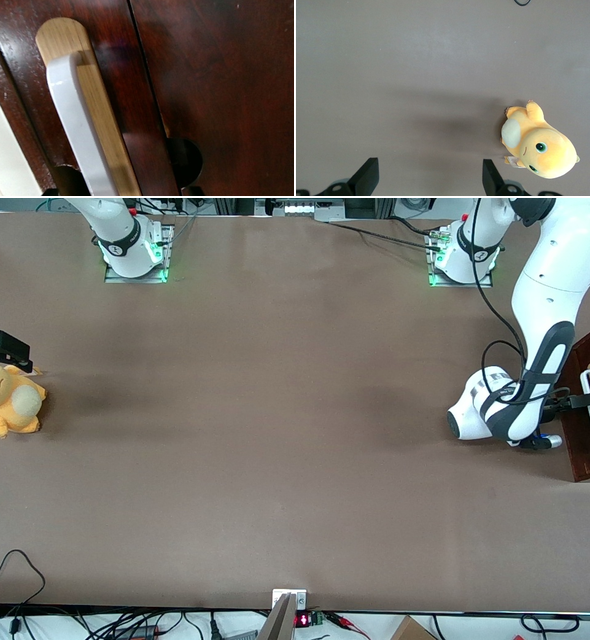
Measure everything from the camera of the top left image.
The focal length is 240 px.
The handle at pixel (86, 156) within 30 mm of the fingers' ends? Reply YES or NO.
NO
